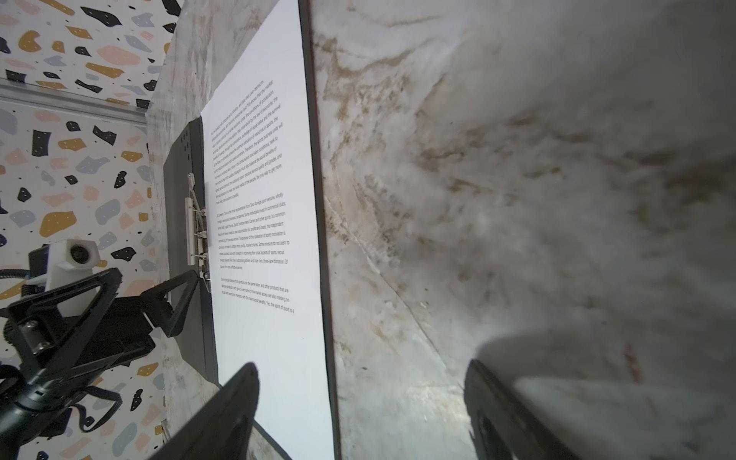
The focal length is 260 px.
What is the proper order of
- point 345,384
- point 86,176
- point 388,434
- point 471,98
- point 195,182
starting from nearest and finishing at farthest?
point 471,98, point 388,434, point 345,384, point 195,182, point 86,176

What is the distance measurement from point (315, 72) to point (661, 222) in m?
0.163

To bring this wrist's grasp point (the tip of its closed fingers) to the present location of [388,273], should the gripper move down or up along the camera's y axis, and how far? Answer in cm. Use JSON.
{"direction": "up", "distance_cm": 3.0}

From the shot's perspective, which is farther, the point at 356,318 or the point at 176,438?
the point at 356,318

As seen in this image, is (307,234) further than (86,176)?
No

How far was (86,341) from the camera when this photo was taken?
22.2 centimetres

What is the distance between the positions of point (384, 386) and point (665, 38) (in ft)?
0.477

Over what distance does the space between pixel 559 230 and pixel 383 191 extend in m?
0.069

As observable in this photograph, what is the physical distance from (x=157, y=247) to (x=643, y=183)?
30.09 inches

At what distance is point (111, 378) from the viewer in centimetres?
59.2

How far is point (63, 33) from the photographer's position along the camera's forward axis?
16.70 inches

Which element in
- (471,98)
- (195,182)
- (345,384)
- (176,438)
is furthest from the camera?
(195,182)

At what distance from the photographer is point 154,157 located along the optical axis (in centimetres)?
56.4

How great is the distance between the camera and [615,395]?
0.069m

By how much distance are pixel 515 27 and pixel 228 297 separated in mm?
294

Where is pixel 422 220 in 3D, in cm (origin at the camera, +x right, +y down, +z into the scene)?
(2.5, -0.3, 10.8)

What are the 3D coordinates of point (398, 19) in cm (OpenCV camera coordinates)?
(1.5, -8.5, 11.2)

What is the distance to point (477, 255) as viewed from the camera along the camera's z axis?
0.093 m

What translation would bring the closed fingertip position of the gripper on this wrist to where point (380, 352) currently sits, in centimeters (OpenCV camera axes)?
(0.9, 0.7, 3.3)

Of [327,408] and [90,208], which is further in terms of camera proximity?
[90,208]

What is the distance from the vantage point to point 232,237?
10.03 inches

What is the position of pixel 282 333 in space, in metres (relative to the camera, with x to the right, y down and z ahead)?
(-0.060, 0.073, 0.190)

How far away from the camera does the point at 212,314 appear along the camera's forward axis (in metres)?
0.305

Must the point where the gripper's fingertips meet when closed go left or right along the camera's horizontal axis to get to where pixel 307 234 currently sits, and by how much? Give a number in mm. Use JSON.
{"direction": "left", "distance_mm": 34}

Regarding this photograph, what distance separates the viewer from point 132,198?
64.9 centimetres

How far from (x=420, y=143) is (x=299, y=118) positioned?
0.091m

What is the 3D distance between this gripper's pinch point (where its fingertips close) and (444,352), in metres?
0.035
